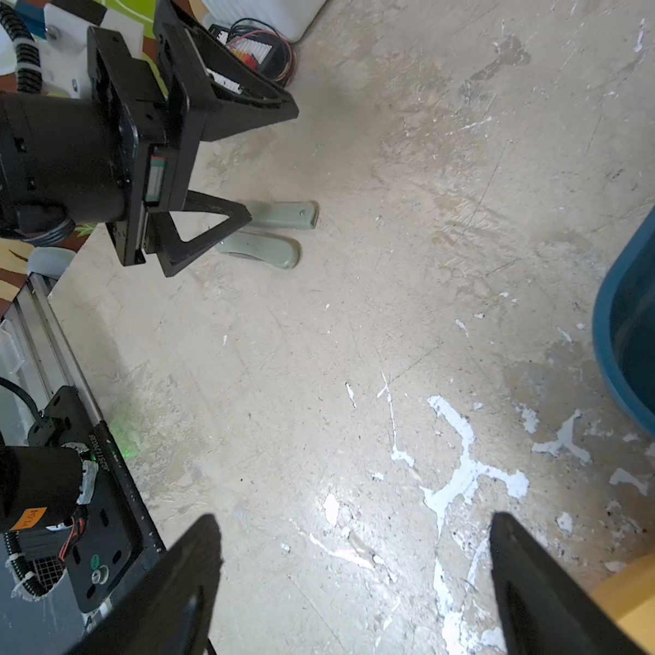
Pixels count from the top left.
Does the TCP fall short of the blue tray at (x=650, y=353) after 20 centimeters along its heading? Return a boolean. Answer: False
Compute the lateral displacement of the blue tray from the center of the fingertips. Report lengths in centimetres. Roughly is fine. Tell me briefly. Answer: Roughly 16 centimeters right.
